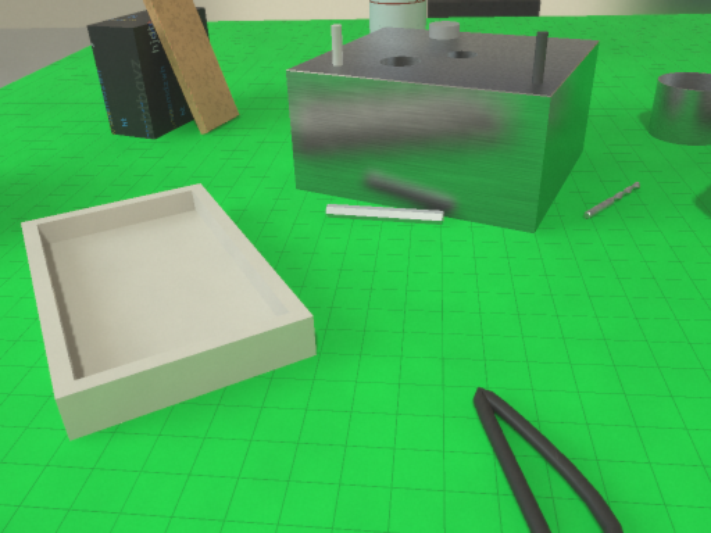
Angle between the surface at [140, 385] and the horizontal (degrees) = 90
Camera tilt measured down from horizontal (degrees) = 30
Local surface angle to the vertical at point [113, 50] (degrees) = 0
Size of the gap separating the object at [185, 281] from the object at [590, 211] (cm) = 17.1
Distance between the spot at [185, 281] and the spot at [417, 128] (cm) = 13.9
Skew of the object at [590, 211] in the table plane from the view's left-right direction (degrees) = 42
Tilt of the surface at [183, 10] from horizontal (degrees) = 71
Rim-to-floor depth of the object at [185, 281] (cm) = 1.2
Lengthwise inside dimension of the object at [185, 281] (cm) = 13.3
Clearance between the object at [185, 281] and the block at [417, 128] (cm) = 5.7
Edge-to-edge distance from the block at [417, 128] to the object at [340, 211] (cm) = 0.4
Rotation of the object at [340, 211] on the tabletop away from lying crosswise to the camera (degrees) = 12
